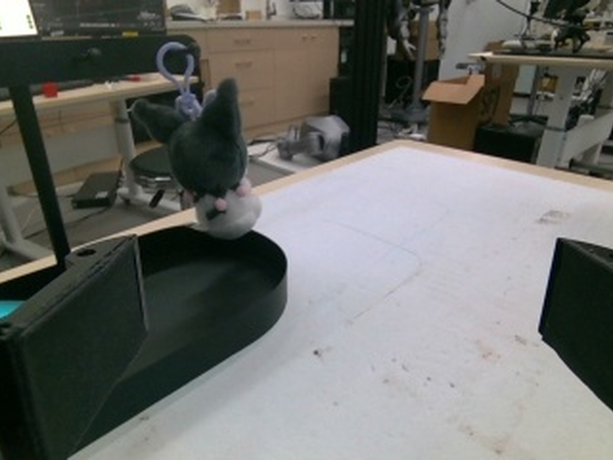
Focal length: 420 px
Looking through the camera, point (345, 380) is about 0.27 m away.
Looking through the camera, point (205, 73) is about 2.75 m away.
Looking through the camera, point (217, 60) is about 2.78 m away.
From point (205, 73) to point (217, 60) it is 0.12 m.
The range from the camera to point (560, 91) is 1.86 m.
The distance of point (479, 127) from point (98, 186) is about 2.07 m.
